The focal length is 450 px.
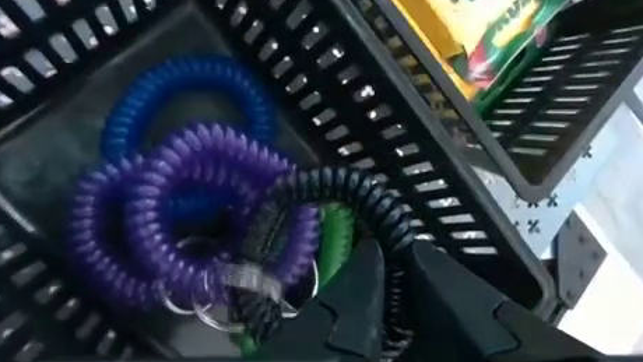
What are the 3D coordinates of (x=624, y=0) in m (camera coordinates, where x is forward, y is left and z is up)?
(0.175, -0.123, 0.073)

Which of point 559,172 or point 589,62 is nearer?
point 559,172

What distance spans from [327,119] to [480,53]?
0.059 m

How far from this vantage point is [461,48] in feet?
0.501

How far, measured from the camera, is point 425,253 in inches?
3.75

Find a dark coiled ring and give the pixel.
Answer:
[336,193]

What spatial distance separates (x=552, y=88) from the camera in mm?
171

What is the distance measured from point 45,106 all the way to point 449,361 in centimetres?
14.1

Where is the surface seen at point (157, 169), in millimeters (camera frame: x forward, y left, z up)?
(131, 45, 3)

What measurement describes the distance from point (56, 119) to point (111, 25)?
34 mm

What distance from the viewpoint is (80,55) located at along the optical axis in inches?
5.64

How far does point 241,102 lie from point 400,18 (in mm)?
61

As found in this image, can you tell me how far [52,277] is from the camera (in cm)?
14.3

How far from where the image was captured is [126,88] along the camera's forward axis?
15.6 cm

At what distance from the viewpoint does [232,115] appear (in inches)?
6.45

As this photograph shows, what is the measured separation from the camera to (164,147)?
0.134 metres

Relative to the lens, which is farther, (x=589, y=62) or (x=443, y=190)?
(x=589, y=62)

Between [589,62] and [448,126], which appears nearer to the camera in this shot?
[448,126]
